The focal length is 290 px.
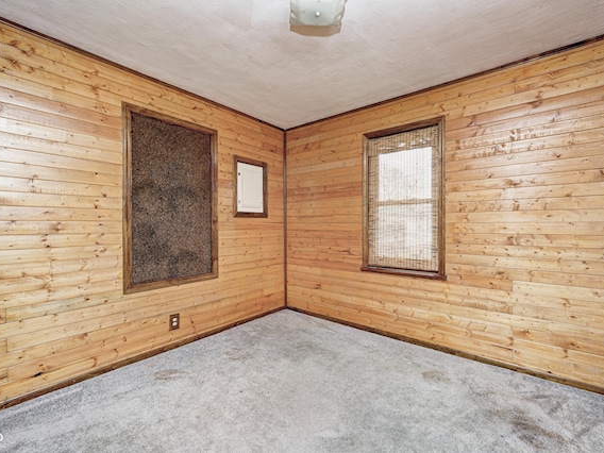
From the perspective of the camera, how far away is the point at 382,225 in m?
3.31

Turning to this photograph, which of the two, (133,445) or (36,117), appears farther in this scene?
(36,117)

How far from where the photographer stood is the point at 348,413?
1906mm

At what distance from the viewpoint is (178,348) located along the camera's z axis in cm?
297

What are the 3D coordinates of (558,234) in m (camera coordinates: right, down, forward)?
(2.03, 0.06, 2.20)

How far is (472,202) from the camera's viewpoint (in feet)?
8.59

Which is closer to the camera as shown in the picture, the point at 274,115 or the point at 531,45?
the point at 531,45

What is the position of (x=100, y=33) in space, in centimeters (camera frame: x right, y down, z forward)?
(-146, -141, 218)

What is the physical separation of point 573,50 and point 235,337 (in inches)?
156

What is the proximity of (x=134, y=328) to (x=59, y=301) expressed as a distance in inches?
25.0

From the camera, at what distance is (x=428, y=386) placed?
2185mm

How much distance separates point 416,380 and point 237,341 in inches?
70.2

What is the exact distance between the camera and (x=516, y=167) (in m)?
2.38

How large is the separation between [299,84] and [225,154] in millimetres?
1194

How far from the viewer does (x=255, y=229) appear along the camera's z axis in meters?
3.84

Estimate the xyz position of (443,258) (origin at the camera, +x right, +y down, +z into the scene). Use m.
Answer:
(1.40, 0.32, 2.78)

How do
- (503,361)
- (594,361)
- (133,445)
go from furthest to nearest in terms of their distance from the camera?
(503,361)
(594,361)
(133,445)

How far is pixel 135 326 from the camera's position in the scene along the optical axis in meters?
2.71

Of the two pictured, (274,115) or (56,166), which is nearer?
(56,166)

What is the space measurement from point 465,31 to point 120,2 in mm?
2329

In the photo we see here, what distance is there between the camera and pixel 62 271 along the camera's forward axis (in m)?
2.31

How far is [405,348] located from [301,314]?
1.52 m

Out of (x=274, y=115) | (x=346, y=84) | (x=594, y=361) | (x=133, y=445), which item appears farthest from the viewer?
(x=274, y=115)
